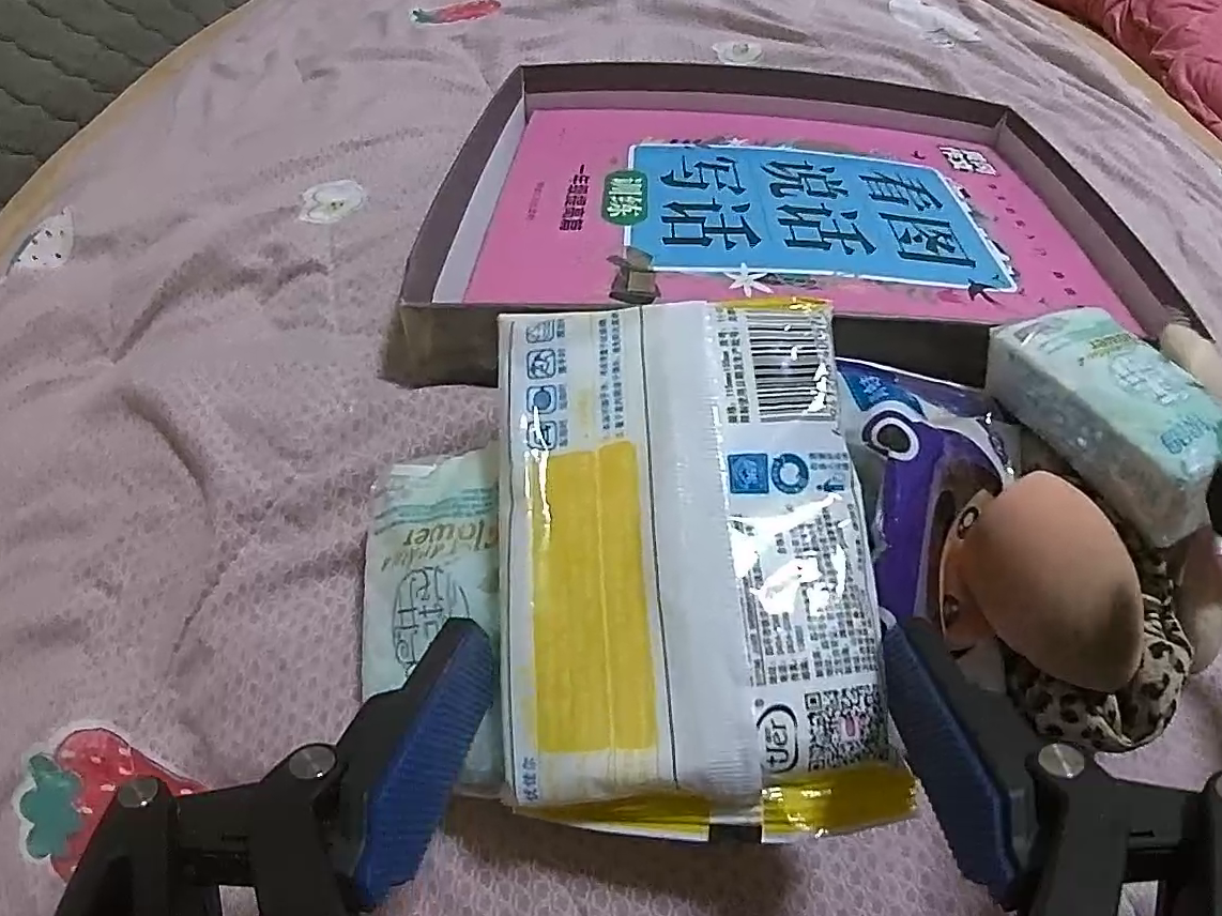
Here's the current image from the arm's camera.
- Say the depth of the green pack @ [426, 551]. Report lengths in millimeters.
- Somewhere near 137 mm.
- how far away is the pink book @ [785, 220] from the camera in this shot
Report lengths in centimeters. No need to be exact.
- It's about 27 cm away.
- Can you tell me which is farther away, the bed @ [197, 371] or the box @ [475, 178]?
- It's the box.
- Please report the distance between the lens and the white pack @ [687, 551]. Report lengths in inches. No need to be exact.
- About 5 in from the camera.
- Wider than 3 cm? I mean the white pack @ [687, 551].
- yes
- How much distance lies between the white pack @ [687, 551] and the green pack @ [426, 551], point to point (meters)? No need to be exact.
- Estimated: 0.06 m.
